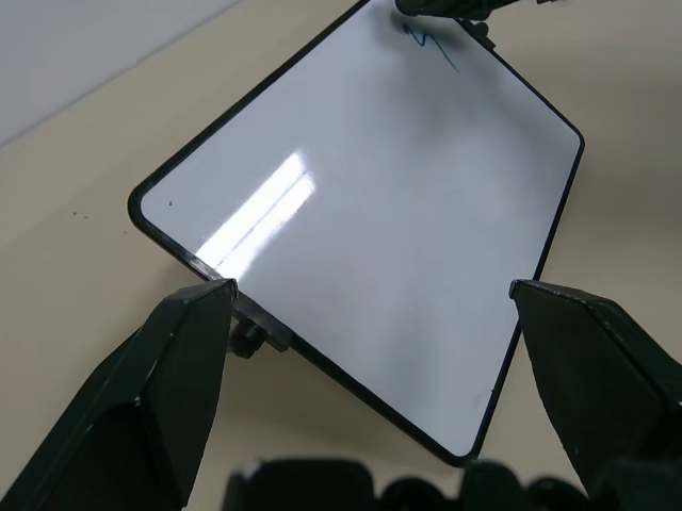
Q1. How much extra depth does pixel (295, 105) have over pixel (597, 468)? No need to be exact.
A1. 147 millimeters

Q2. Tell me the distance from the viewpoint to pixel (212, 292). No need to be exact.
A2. 88 millimeters

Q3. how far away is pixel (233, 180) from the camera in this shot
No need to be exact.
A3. 191 millimeters

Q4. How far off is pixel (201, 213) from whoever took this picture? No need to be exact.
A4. 181 millimeters

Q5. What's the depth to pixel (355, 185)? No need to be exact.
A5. 219 millimeters

